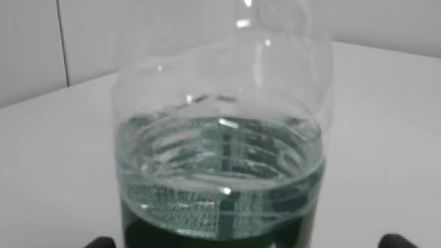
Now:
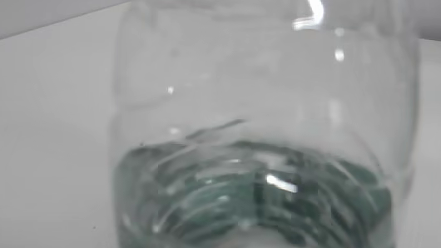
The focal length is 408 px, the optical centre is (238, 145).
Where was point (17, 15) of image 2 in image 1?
[150, 41]
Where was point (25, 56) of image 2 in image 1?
[157, 82]
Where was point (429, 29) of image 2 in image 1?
out of view
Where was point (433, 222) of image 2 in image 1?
out of view
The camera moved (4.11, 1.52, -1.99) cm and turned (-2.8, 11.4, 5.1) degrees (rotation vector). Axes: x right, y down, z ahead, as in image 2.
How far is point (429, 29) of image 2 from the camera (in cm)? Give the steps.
In image 1: out of view, so can't triangulate
Estimated depth ~ 59.4 cm
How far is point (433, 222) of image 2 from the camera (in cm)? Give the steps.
In image 1: out of view, so can't triangulate
Estimated depth ~ 23.4 cm
